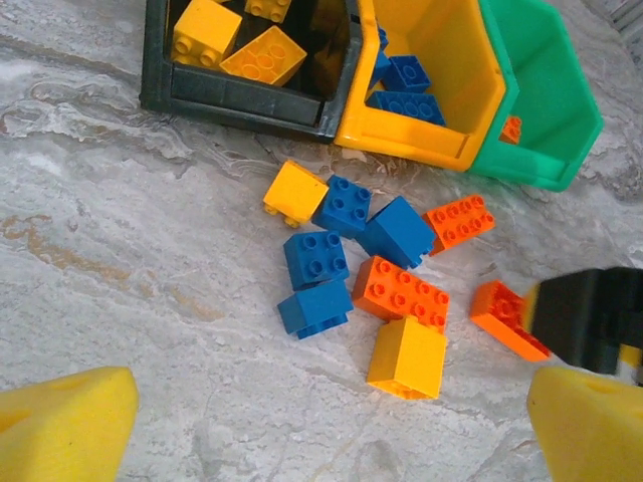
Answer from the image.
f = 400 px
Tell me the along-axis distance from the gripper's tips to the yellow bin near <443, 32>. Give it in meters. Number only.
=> 0.320
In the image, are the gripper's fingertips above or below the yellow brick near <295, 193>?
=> below
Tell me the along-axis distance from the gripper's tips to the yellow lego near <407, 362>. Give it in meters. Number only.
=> 0.107
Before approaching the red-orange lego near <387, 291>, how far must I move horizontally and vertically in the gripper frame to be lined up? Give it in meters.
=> right: 0.035, down: 0.064
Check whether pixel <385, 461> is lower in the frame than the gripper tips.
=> yes
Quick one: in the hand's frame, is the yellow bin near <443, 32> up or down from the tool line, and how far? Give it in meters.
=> up: 0.089
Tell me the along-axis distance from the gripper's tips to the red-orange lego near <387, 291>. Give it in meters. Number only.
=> 0.143
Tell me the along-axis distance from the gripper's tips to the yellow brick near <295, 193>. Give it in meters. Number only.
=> 0.163
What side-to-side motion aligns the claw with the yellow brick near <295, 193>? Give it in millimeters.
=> left: 22
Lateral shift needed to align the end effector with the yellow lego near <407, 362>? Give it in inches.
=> right: 1.7
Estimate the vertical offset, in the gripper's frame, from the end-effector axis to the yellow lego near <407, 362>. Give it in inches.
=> down: 3.5
